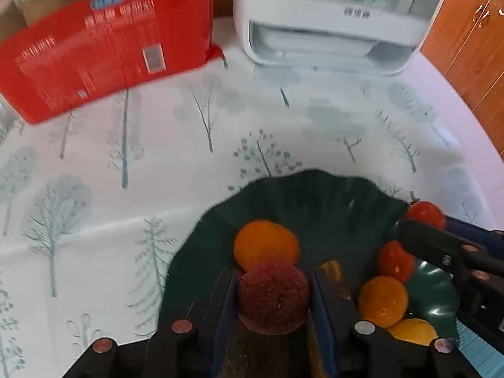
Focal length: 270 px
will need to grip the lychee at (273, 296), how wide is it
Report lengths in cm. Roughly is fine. 3
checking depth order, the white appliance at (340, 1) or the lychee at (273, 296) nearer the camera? lychee
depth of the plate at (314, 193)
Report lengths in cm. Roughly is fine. 22
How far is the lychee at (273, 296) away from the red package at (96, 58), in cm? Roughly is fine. 30
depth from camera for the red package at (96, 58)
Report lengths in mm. 213
